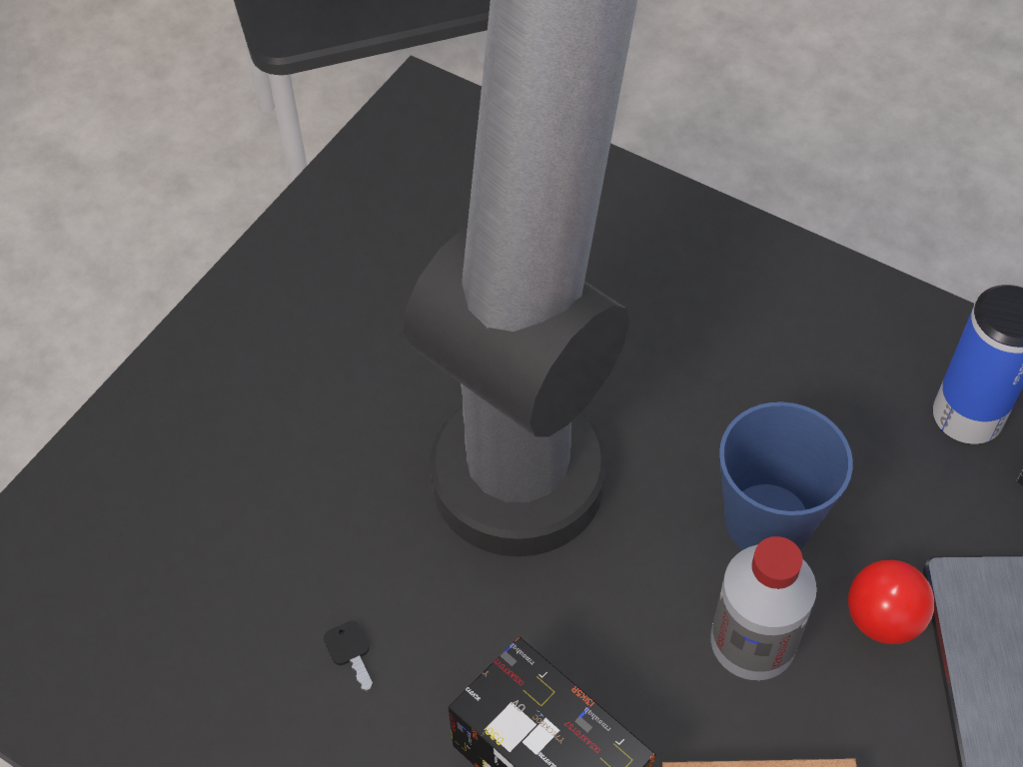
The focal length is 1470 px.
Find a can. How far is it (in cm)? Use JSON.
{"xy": [984, 369], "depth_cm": 102.2}
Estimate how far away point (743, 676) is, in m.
0.995
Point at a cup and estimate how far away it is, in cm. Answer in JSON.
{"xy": [781, 472], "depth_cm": 106.6}
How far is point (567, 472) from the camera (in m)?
1.050
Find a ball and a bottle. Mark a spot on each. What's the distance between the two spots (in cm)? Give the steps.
Ball: pixel (891, 601), depth: about 97.0 cm
Bottle: pixel (762, 609), depth: about 92.3 cm
Difference in the image plane: about 9.3 cm
Depth difference = 97.0 - 92.3 = 4.7 cm
Distance = sqrt(difference in the image plane^2 + depth difference^2) = sqrt(9.3^2 + 4.7^2) = 10.4 cm
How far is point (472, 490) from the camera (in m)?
1.042
